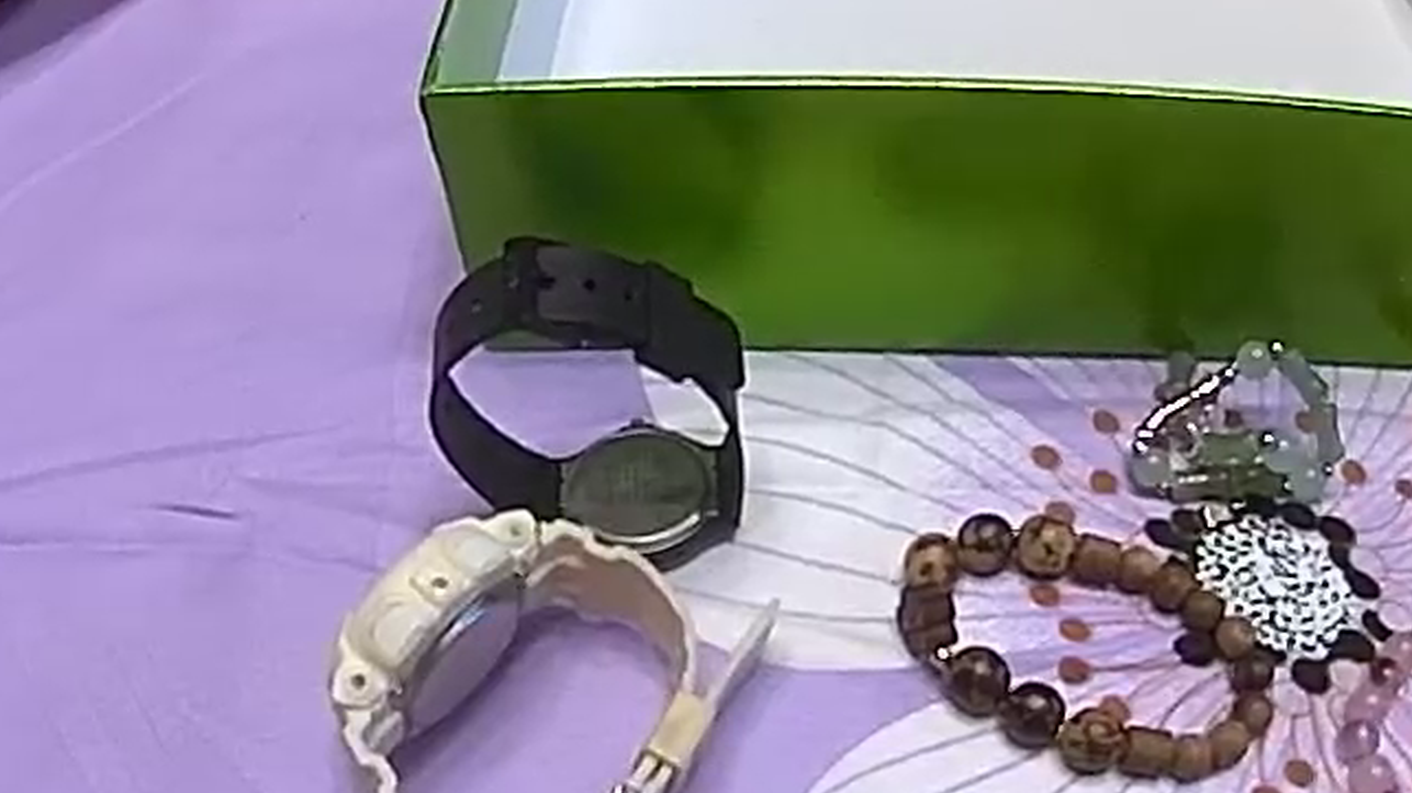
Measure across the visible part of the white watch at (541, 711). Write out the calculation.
True size: about 6.1 cm
Opposite edges: (349, 615), (681, 781)
Size in pixels = sqrt((681 - 349)^2 + (781 - 615)^2) = 371 px
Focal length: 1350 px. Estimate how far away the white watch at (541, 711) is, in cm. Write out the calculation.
Depth = focal length * true size / size in pixels = 1350 * 6.1 / 371 = 22.2 cm
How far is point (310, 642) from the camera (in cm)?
25.9
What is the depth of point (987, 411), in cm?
28.1
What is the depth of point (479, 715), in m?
0.25
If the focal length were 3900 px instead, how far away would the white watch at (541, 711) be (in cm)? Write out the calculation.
Depth = focal length * true size / size in pixels = 3900 * 6.1 / 371 = 64.1 cm
